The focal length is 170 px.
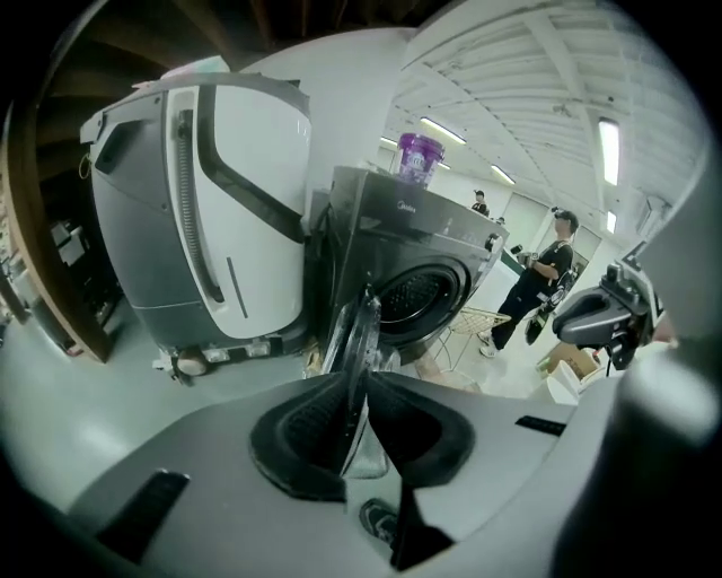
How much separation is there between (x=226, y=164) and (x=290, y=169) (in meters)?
0.17

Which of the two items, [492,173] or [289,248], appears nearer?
[289,248]

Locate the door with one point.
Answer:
(420,299)

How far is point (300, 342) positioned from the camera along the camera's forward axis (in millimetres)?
767

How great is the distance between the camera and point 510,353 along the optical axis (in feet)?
5.62

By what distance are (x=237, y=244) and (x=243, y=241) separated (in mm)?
18

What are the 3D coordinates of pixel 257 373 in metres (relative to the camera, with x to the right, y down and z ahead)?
(-0.473, 0.395, 0.706)

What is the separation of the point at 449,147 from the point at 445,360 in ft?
17.38

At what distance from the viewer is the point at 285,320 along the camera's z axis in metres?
0.65

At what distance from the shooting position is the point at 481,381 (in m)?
1.30

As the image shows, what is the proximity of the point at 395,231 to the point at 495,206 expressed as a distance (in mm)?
6540

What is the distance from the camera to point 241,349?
0.65m

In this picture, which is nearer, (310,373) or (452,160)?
(310,373)

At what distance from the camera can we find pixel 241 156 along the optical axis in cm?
28.2

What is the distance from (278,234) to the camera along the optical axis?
0.45 m

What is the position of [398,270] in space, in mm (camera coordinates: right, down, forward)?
(115, -56, 450)

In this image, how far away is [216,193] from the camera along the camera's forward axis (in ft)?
0.97

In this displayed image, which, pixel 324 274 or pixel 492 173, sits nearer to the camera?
pixel 324 274
